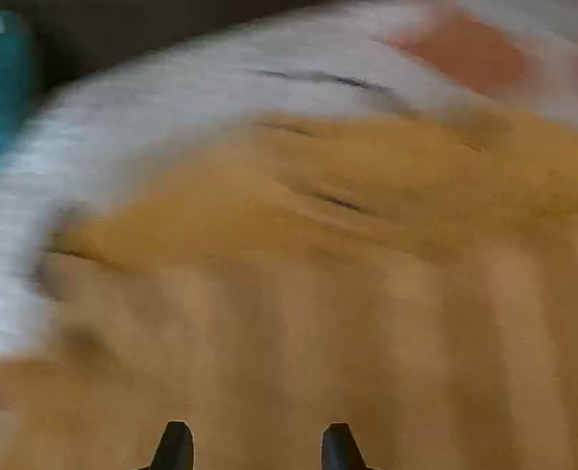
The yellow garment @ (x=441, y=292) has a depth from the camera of 0.163 metres.
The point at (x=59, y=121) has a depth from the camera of 0.363 metres.
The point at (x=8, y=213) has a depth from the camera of 0.326 metres.
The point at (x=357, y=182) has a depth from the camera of 0.199 metres.
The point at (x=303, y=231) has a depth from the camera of 0.197 metres.
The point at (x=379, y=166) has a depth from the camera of 0.198 metres.
